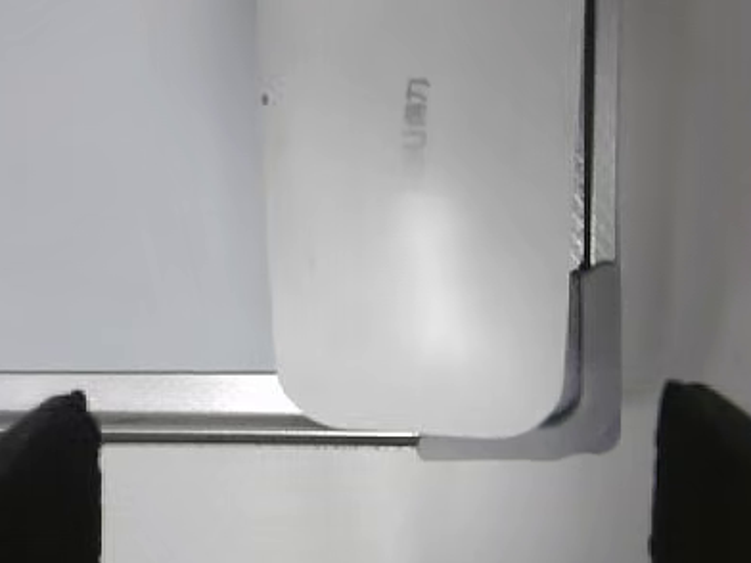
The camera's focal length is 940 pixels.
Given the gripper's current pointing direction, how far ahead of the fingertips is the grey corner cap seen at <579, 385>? It's 9.0 cm.
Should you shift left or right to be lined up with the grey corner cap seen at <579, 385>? Going by the photo, right.
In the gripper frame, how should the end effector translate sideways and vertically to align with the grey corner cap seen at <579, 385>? Go 5.1 cm to the right and 4.8 cm down.
